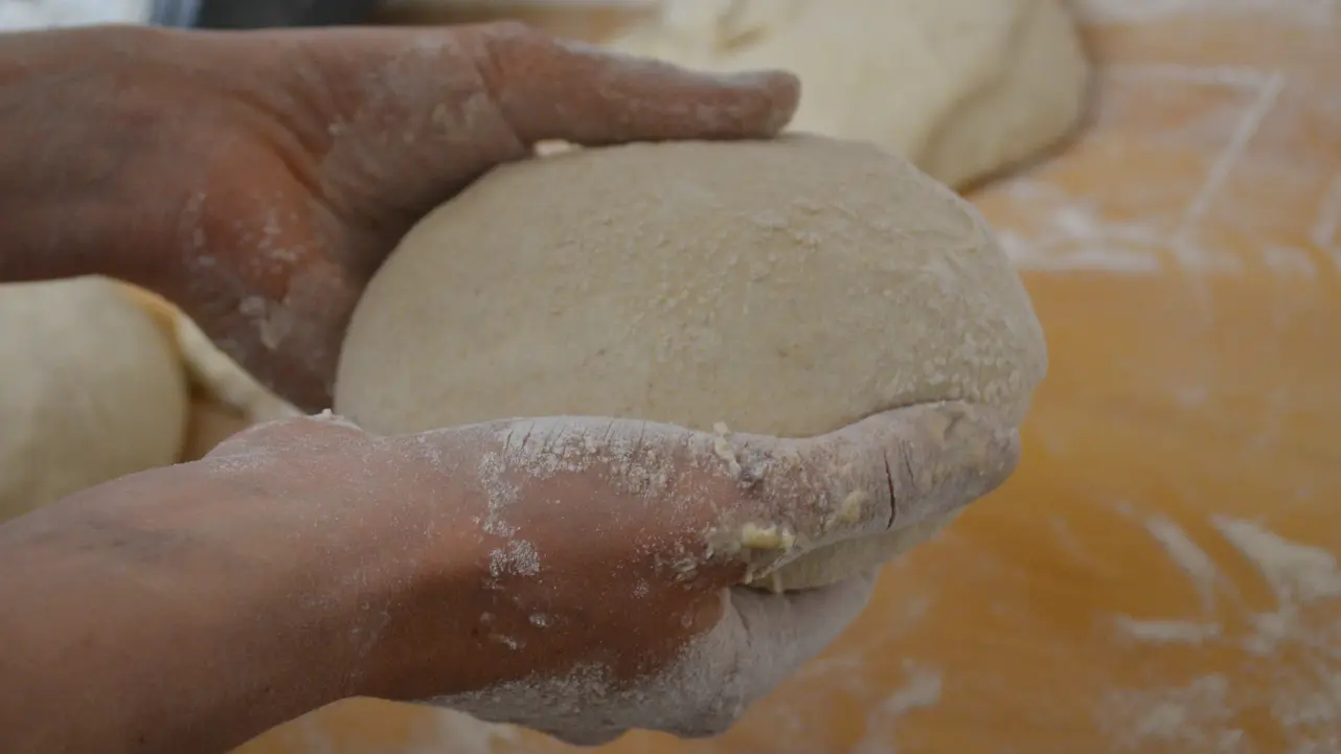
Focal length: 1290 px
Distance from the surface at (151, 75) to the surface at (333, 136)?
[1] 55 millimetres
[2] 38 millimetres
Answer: [1]
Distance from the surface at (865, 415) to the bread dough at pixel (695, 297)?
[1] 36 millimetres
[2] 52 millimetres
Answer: [2]
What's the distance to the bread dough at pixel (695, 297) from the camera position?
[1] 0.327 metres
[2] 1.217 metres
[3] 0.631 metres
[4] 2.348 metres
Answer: [1]
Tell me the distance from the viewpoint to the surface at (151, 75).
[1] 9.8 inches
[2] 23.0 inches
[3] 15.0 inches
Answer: [3]
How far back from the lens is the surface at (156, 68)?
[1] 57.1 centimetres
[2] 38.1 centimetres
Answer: [2]
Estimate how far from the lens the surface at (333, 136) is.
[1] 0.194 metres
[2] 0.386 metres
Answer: [2]
